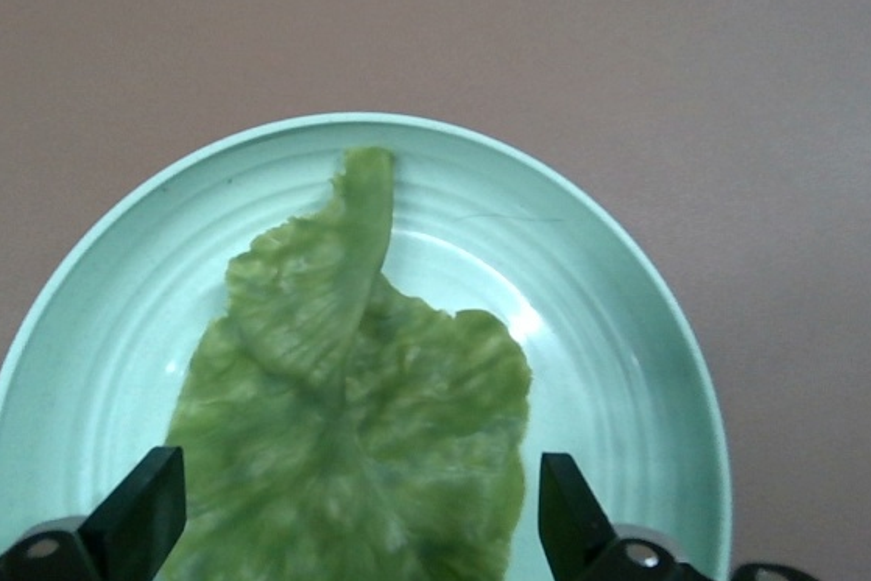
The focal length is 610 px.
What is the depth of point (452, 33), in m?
0.240
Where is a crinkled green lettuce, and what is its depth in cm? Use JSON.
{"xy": [349, 424], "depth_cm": 17.0}
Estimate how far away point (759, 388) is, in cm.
21.1
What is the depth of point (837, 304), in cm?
22.8
